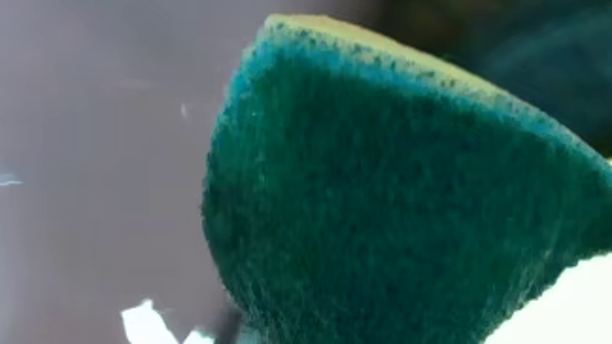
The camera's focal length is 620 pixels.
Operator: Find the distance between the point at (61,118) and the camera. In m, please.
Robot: 0.227 meters.
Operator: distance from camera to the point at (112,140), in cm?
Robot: 22.8 centimeters.
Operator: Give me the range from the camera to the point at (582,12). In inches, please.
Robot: 8.9 inches.
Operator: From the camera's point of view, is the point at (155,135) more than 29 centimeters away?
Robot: No.
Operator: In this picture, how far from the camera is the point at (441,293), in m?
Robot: 0.071 meters.
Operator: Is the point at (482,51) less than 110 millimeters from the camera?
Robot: No.
